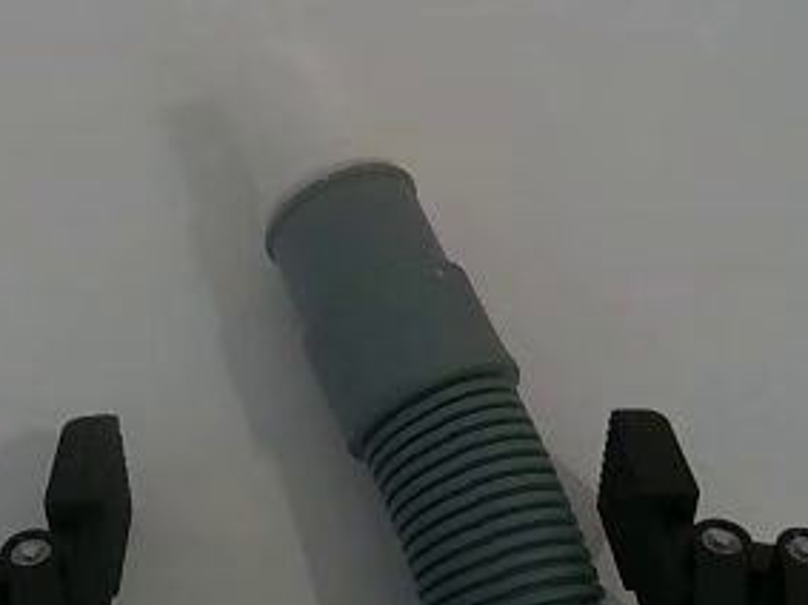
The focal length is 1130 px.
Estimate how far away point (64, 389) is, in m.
0.173
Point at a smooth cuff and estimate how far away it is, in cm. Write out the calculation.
Position in the image: (372, 243)
Edges: (301, 331), (452, 263)
Size in pixels = sqrt((452 - 301)^2 + (331 - 263)^2) = 166 px
Actual size ≈ 2.4 cm
Distance = focal length * actual size / size in pixels = 1130 * 2.4 / 166 = 16.3 cm
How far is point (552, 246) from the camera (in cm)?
18.9
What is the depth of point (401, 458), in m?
0.146
